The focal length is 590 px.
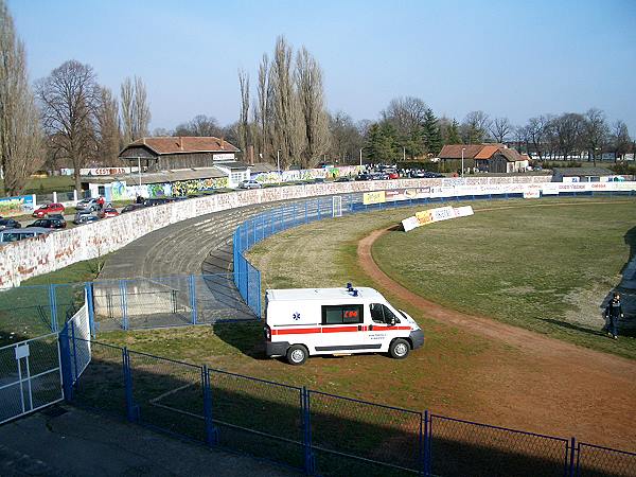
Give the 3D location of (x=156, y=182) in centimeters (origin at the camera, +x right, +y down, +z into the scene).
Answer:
(-1993, -686, 7225)

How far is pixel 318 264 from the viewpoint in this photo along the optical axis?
3519 cm

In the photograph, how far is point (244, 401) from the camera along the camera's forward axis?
46.2 feet

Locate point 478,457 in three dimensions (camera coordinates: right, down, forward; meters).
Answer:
(3.15, 4.29, 11.48)

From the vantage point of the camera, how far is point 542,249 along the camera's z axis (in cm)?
3906

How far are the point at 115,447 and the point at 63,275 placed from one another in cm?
1815

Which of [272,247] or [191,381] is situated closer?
[191,381]

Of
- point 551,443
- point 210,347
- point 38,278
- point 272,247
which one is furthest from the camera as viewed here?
point 272,247

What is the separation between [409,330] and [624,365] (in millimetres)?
6727

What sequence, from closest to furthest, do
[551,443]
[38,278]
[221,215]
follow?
[551,443], [38,278], [221,215]

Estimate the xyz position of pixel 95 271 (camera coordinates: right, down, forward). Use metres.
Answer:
(-10.98, 1.65, 28.97)

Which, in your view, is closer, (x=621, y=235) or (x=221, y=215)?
(x=621, y=235)

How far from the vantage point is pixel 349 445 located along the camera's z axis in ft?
39.8

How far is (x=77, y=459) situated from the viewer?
11719 millimetres

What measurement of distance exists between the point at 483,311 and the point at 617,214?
4036 cm

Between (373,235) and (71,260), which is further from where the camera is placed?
(373,235)

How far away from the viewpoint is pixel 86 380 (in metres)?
16.2

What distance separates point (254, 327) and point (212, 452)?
995 centimetres

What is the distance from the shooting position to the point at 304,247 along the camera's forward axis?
136 ft

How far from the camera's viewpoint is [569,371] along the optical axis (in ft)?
57.8

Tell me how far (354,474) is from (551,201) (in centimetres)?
6660

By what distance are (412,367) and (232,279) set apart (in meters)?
12.5

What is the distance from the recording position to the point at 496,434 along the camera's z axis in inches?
497
